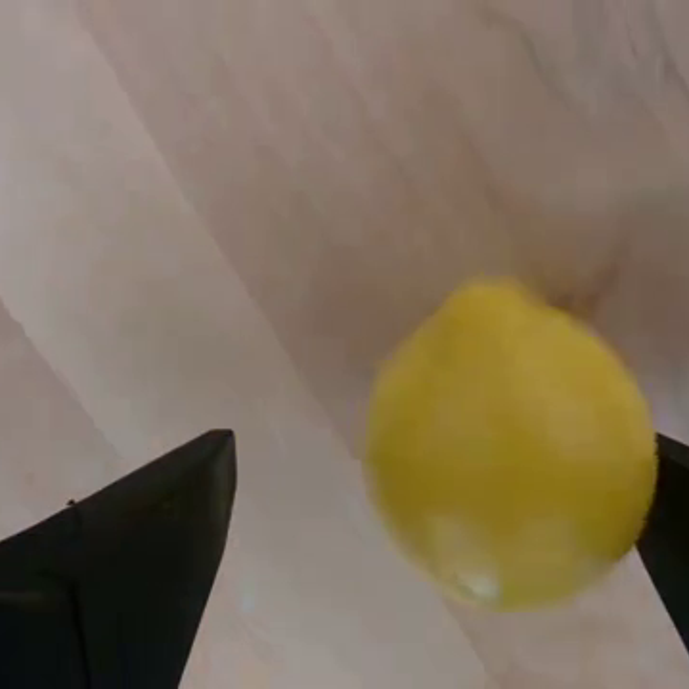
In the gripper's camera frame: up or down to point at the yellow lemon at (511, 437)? up
